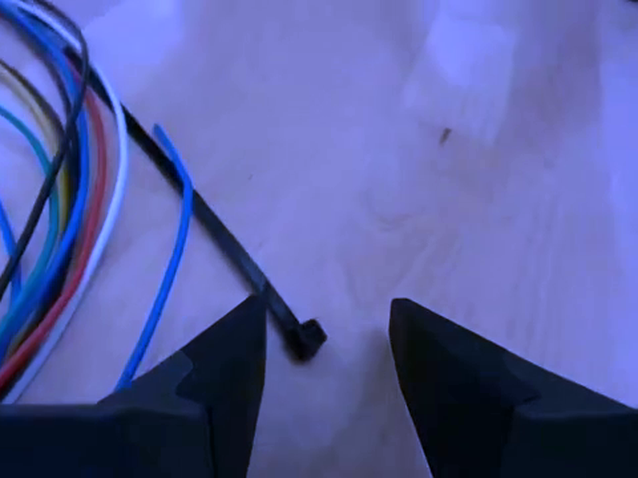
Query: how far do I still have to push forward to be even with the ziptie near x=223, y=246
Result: about 1.1 cm
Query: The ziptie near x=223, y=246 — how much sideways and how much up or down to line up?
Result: left 2.8 cm and up 1.5 cm
